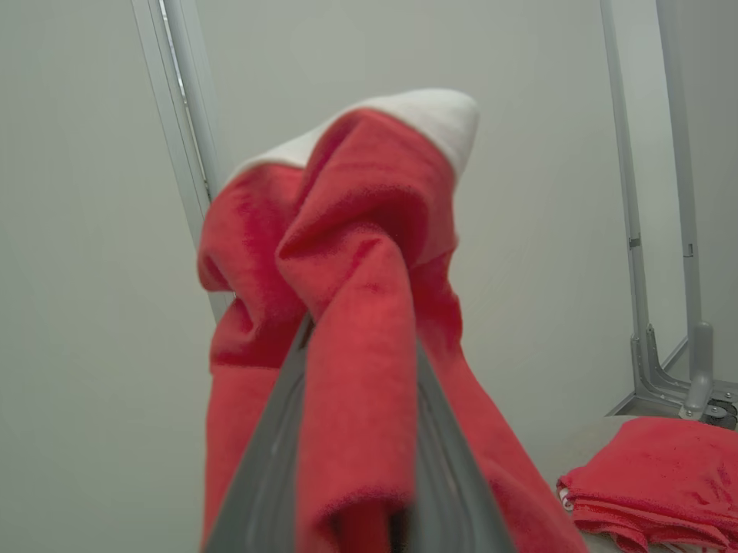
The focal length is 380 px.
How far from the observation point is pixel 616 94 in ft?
2.926

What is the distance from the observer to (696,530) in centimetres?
30.7

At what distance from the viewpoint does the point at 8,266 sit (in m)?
0.348

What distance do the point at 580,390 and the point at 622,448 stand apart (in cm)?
51.2

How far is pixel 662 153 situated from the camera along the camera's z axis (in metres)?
0.898

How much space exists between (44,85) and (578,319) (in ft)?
3.319

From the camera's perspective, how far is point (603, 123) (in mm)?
878

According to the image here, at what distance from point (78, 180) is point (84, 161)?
20 mm

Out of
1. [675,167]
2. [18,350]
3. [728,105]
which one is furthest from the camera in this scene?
[675,167]

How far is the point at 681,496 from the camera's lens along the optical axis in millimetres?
344

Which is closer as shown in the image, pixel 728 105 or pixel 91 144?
pixel 91 144

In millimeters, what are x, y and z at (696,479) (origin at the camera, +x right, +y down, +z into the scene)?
(321, 200, 357)

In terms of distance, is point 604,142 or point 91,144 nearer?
point 91,144

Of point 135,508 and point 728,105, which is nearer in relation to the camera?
point 135,508

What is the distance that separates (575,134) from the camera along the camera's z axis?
0.820 meters

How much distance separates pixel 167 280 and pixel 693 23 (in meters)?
1.095

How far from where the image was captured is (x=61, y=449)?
376 millimetres

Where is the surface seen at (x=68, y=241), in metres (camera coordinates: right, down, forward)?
(-0.307, -0.036, 0.374)

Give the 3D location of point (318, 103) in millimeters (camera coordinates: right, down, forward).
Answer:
(-66, -233, 499)

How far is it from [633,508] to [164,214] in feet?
1.864

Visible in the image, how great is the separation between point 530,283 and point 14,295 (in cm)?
80.0

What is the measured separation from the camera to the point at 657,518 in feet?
1.078

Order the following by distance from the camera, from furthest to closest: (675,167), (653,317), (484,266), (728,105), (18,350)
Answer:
(653,317) → (675,167) → (728,105) → (484,266) → (18,350)
